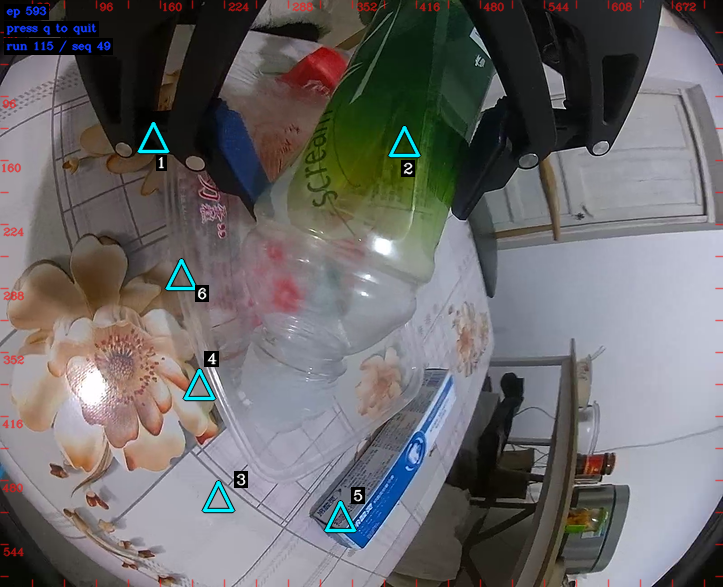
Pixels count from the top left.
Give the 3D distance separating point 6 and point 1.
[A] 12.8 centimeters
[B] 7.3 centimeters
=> B
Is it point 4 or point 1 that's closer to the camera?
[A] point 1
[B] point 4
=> A
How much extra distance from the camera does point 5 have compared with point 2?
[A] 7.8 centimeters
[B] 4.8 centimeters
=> A
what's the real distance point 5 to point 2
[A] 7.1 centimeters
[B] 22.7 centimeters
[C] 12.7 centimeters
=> B
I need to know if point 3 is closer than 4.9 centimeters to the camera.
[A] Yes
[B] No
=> B
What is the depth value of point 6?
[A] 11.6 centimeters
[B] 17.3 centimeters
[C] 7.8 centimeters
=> A
